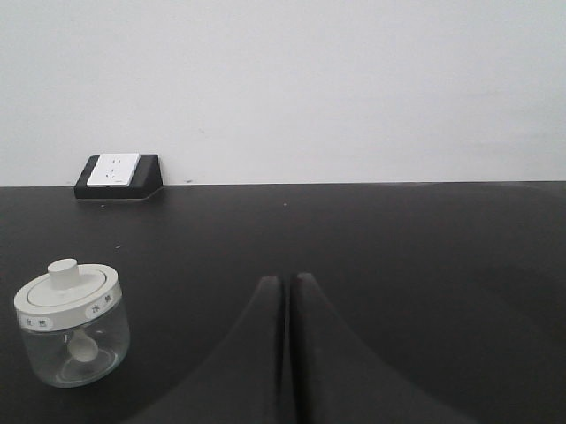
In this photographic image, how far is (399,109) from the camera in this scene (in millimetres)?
816

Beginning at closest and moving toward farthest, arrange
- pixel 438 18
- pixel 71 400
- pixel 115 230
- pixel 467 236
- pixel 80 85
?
pixel 71 400 < pixel 467 236 < pixel 115 230 < pixel 438 18 < pixel 80 85

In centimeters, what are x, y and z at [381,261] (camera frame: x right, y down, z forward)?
(12.6, 8.2, 55.5)

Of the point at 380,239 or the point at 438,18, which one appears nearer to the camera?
the point at 380,239

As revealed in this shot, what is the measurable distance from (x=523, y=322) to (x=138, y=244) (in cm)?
50.0

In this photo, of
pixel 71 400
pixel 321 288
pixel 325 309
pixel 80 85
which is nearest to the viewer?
pixel 325 309

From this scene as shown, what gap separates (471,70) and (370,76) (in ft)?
0.574

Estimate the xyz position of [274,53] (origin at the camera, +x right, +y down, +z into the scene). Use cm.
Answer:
(-1.4, -26.6, 80.9)

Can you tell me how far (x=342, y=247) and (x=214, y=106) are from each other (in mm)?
421

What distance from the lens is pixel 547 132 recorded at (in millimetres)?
799

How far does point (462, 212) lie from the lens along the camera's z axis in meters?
0.696

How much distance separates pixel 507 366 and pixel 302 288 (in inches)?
13.45

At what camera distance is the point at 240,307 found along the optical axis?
1.550 feet

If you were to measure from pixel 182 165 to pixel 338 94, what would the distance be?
0.351 meters

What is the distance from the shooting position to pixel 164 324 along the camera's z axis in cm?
45.2

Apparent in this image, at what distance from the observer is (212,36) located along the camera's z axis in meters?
0.813

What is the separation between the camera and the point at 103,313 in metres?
0.359

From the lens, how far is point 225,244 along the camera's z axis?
0.627 meters

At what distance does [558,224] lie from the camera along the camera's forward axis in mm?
637

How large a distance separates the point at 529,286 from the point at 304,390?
495 mm

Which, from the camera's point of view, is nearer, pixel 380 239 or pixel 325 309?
pixel 325 309

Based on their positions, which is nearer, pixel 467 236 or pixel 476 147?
pixel 467 236

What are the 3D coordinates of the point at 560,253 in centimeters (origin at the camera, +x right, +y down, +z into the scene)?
(35.0, 7.0, 55.6)
